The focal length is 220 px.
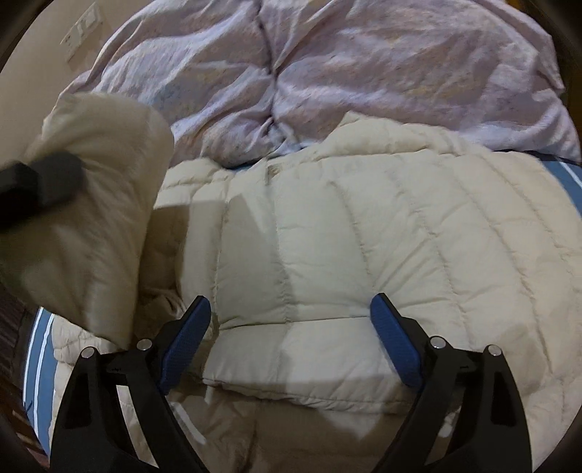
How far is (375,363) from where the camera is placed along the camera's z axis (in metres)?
0.085

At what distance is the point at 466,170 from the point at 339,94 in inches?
6.45

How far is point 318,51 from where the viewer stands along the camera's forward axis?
0.653 feet

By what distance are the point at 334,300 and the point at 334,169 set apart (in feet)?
0.390

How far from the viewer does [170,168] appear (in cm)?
26.4

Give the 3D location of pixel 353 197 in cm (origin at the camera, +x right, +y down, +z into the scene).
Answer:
(4.9, -3.0, 16.7)

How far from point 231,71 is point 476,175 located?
0.304 metres

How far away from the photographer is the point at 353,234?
0.483 ft

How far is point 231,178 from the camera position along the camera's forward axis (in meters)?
0.225

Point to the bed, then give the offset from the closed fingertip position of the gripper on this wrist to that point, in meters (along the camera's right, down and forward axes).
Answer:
(364, 73), offset (0.081, -0.218, 0.061)

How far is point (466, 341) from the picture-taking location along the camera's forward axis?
0.078 meters

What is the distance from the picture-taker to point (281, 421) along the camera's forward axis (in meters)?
0.078

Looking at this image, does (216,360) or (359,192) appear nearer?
(216,360)

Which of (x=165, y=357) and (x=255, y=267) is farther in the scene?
(x=255, y=267)

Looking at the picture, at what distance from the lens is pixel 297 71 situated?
226mm

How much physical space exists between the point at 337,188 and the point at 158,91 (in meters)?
0.279

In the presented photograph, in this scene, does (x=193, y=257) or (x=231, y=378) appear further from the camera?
(x=193, y=257)

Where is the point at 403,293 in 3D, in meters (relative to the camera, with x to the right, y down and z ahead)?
(0.063, 0.031, 0.110)
